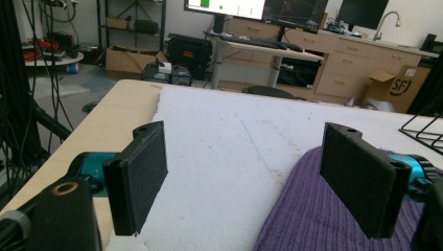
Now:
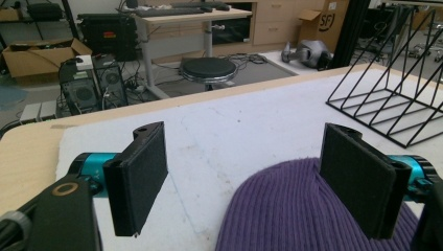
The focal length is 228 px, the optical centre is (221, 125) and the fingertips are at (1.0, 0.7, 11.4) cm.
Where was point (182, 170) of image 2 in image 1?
[258, 132]
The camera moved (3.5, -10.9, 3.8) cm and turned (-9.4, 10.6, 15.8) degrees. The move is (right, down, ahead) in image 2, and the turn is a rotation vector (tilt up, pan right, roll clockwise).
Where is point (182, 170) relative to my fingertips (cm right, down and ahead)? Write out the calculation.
In image 1: (258, 132)
Lens distortion: small
Corrected for the turn = (258, 132) rotated by (9.4, -10.6, -15.8) degrees = (211, 90)
Shift in y = 90 - 170 = -80 px
Pixels from centre = 90 - 125 = -35 px
Depth = (focal length * move down - pixels from centre * move ahead) / shift = (228 * (-10.9) - (-35) * 3.8) / (-80) = (-2485.2 - (-133)) / (-80) = -2352.2 / (-80) = 29.4 cm
Right of the camera = (x - centre x) * depth / focal length = (182 - 221) * 29.4 / 228 = -5.0 cm
Down from the camera = (y - centre y) * depth / focal length = (170 - 125) * 29.4 / 228 = 5.8 cm
Offset = (right, down, depth) - fingertips = (-5.0, 5.8, 29.4) - (1.0, 0.7, 11.4) = (-6.0, 5.1, 18.0) cm
Would closing now pinch that exact spot? no
